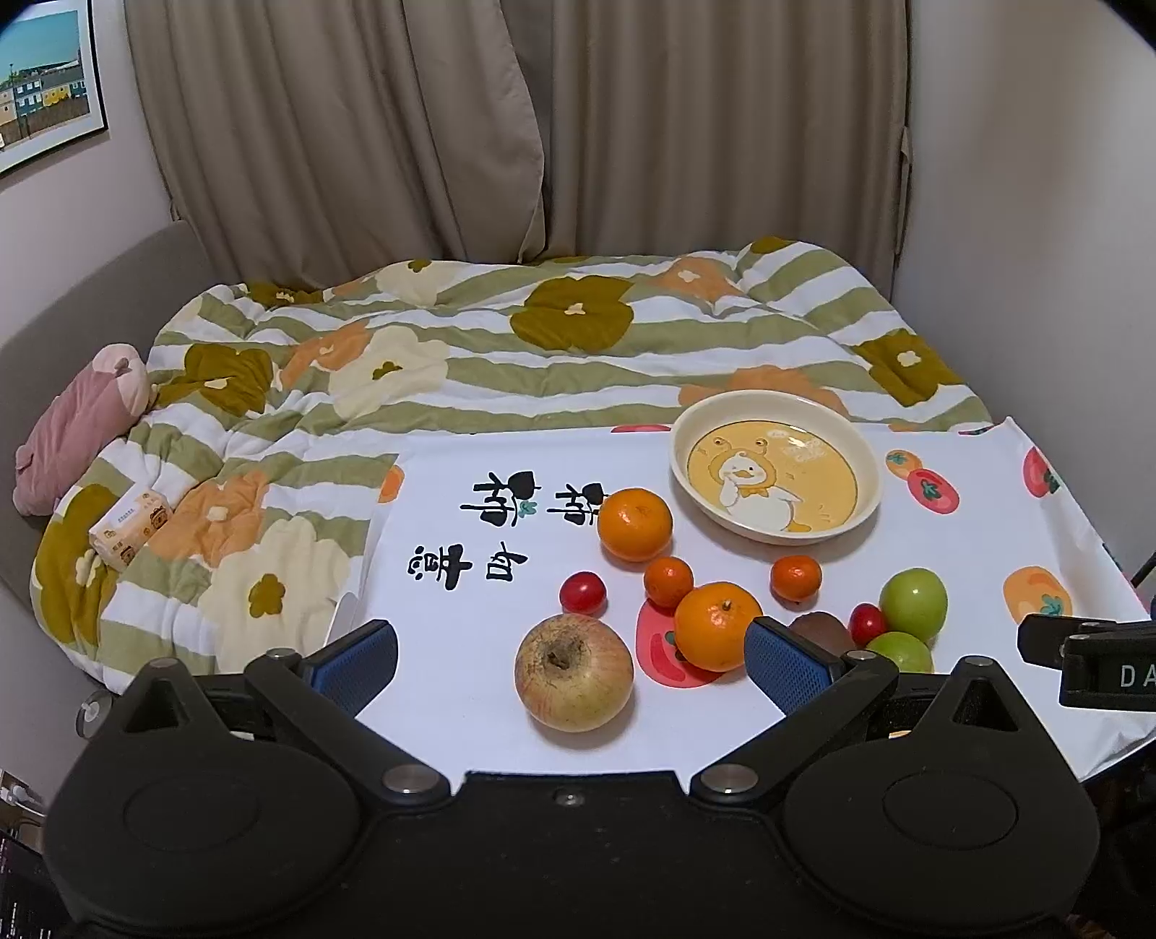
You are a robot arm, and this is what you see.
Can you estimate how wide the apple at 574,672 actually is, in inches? 2.8 in
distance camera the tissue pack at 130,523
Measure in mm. 665 mm
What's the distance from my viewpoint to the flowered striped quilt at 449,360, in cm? 99.0 cm
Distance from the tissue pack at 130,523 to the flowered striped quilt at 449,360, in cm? 66.2 cm
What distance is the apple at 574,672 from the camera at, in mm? 299 mm
